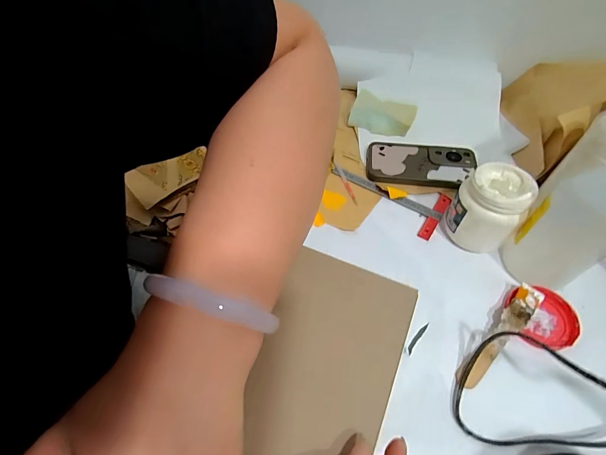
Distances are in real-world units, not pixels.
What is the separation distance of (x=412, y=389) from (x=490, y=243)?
0.646 feet

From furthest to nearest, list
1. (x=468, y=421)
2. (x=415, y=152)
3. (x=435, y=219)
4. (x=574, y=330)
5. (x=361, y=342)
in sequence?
1. (x=415, y=152)
2. (x=435, y=219)
3. (x=574, y=330)
4. (x=468, y=421)
5. (x=361, y=342)

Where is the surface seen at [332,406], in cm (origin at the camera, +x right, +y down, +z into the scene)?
(2.0, 11.7, 21.5)

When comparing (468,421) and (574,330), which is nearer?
(468,421)

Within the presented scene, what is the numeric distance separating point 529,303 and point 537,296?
0.01m

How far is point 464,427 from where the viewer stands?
300 millimetres

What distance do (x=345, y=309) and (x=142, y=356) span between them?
143 millimetres

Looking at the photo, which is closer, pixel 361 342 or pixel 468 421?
pixel 361 342

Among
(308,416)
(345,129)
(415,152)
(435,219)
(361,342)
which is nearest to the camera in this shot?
(308,416)

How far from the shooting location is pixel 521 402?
315 millimetres

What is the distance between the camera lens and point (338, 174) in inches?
19.70

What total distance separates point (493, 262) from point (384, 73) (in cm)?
36.0

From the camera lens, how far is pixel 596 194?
0.30 meters

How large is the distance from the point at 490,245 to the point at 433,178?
0.13 m

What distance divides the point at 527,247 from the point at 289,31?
34.1 cm

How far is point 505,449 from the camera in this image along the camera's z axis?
290 millimetres

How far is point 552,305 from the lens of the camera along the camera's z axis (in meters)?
0.37

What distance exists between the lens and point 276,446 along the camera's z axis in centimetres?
19.9

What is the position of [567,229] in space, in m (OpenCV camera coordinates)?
(0.272, 0.002, 0.337)

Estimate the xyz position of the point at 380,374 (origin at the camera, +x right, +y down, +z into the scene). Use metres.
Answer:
(0.053, 0.102, 0.227)

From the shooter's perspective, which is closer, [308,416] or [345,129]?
[308,416]

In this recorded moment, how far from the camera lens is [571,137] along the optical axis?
0.40 metres

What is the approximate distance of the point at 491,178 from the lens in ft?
1.29
